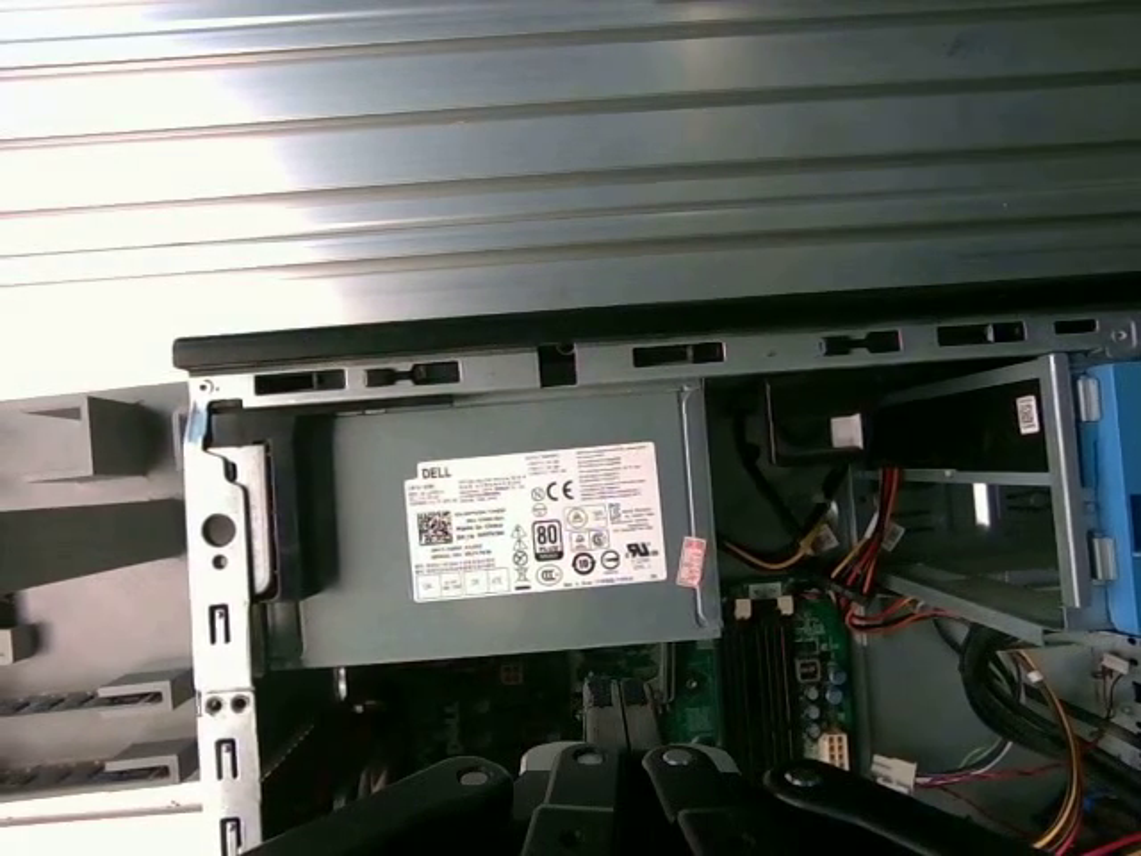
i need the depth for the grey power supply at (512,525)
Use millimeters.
216 millimeters
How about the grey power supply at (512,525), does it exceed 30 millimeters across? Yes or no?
yes
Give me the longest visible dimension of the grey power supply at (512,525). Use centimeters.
11.5 centimeters
